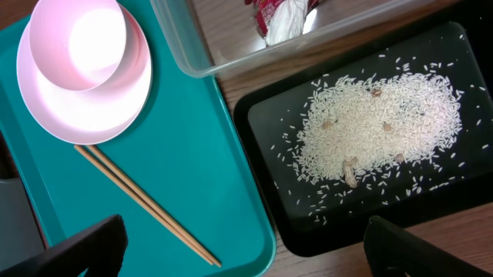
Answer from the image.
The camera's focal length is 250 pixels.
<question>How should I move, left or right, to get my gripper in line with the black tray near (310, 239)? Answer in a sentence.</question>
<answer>Relative to the gripper, the black tray near (310, 239) is on the right.</answer>
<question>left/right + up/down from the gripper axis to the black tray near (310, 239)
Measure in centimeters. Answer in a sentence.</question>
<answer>In the gripper's frame, pointing the fingers straight at the black tray near (310, 239) calls for a shift of 7.8 cm right and 16.2 cm down.</answer>
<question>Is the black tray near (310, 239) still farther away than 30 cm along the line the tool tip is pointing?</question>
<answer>no</answer>
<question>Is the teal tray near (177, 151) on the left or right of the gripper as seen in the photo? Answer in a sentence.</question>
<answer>For alignment with the teal tray near (177, 151), the direction of travel is left.</answer>
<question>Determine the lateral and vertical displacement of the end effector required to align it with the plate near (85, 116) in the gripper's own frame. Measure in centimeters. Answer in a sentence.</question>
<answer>The alignment correction needed for the plate near (85, 116) in the gripper frame is 21.3 cm left and 4.0 cm down.</answer>
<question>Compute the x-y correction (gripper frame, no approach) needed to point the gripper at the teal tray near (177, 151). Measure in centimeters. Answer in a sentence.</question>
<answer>To line the gripper up with the teal tray near (177, 151) in its own frame, it should move 8.7 cm left and 7.8 cm down.</answer>
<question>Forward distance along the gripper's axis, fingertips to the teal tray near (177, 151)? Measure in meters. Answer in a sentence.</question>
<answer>For the fingertips to be even with the teal tray near (177, 151), the arm must advance 0.212 m.</answer>
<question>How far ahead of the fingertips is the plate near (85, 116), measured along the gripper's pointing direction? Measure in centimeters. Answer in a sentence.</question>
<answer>Counting only the direction the gripper points, the plate near (85, 116) is ahead of the jaw tips by 23.8 cm.</answer>
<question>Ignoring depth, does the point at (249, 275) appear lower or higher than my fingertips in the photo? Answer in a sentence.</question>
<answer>In the photo, the point at (249, 275) appears lower than the fingertips.</answer>
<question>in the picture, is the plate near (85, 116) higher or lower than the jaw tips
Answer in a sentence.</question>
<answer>The plate near (85, 116) is higher in the picture.</answer>
